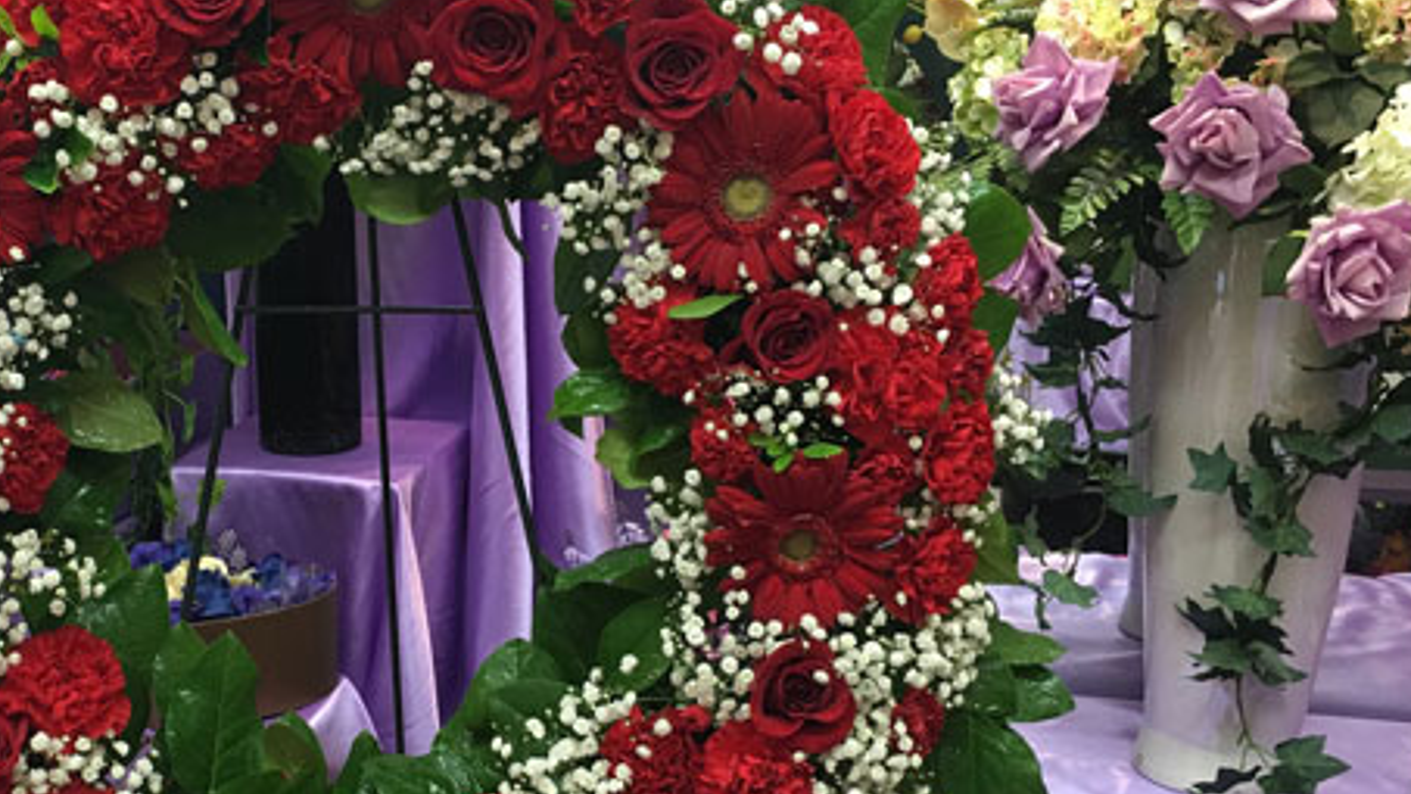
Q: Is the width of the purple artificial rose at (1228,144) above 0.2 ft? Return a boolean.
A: true
